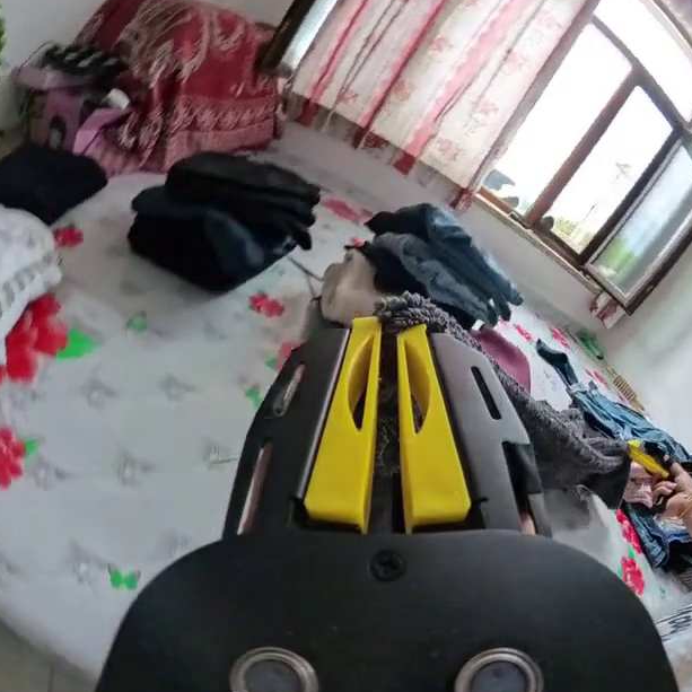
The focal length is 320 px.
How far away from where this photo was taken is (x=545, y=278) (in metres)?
1.952

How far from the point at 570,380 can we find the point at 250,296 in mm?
1476

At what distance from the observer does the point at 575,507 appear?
67.3 cm

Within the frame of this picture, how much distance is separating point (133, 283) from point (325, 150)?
1.454m

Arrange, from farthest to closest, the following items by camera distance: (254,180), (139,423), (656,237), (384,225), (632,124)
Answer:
1. (656,237)
2. (632,124)
3. (384,225)
4. (254,180)
5. (139,423)

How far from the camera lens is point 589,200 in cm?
181.0

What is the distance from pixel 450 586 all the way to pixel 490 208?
6.798 feet

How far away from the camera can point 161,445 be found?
412 millimetres

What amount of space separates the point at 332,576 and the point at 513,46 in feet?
6.483

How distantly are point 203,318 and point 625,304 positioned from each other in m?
2.547

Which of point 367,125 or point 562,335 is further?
point 562,335

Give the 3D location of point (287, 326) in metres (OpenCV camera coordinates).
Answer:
(-0.135, -0.043, 0.725)

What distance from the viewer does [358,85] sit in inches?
51.45

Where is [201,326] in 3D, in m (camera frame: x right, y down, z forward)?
(-0.288, -0.034, 0.602)

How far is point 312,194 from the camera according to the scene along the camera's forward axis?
25.54 inches

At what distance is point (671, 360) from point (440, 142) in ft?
7.455

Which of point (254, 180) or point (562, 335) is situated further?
point (562, 335)

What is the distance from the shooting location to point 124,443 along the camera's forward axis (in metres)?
0.383

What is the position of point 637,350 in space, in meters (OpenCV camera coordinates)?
(2.310, 0.090, 1.851)

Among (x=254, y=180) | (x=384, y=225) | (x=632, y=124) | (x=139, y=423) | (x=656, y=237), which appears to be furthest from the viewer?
(x=656, y=237)

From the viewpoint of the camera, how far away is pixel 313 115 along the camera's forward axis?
1465mm

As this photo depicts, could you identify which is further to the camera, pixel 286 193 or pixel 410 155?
pixel 410 155

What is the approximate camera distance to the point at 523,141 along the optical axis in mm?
1638
